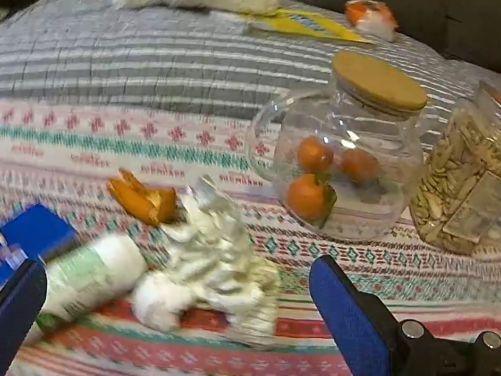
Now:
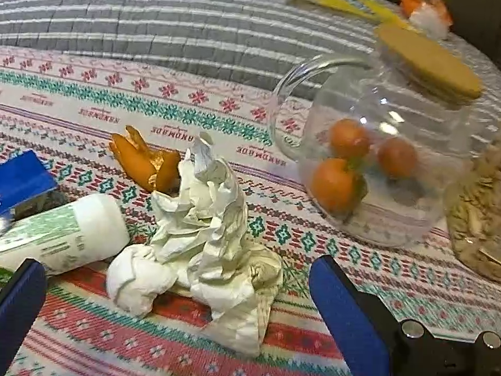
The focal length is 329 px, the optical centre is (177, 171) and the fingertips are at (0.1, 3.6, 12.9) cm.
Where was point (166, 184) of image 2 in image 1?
[167, 218]
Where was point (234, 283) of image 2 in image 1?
[246, 290]
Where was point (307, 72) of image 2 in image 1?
[278, 109]
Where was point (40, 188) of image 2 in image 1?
[59, 235]
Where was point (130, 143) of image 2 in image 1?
[126, 184]
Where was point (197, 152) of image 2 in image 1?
[198, 189]
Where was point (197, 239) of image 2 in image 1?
[210, 260]
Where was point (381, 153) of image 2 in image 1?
[344, 164]
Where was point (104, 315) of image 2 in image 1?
[137, 336]
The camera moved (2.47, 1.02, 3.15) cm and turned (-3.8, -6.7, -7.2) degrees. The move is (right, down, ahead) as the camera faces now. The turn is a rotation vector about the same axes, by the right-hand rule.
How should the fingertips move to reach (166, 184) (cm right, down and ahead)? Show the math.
In image 1: (167, 218)
Lens distortion: small
Corrected for the turn = (167, 218) rotated by (3.8, 6.7, 7.2) degrees = (201, 197)
Disparity in x = 201 - 166 = 35 px
Pixels from centre = 201 - 177 = 24 px
Depth = (focal length * move right - pixels from centre * move ahead) / disparity = (329 * 2.47 - 24 * 3.15) / 35 = (812.63 - 75.6) / 35 = 737.03 / 35 = 21.1 cm
Right of the camera = (x - centre x) * depth / focal length = (166 - 177) * 21.1 / 329 = -0.7 cm
Down from the camera = (y - centre y) * depth / focal length = (184 - 171) * 21.1 / 329 = 0.8 cm
Offset = (right, down, depth) - fingertips = (-0.7, 0.8, 21.1) - (0.1, 3.6, 12.9) = (-0.8, -2.8, 8.2) cm
If I closed now, would that point be between the fingertips? no
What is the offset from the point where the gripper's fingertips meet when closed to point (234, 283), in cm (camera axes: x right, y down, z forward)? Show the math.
In image 1: (246, 290)
Lens distortion: small
Corrected for the turn = (246, 290) rotated by (3.8, 6.7, 7.2) degrees = (271, 279)
Disparity in x = 271 - 234 = 37 px
Pixels from centre = 271 - 177 = 94 px
Depth = (focal length * move right - pixels from centre * move ahead) / disparity = (329 * 2.47 - 94 * 3.15) / 37 = (812.63 - 296.1) / 37 = 516.53 / 37 = 14.0 cm
Right of the camera ≈ 2.5 cm
Down from the camera ≈ 5.0 cm
Offset = (right, down, depth) - fingertips = (2.5, 5.0, 14.0) - (0.1, 3.6, 12.9) = (2.4, 1.4, 1.1) cm
If I closed now, would that point be between the fingertips? maybe
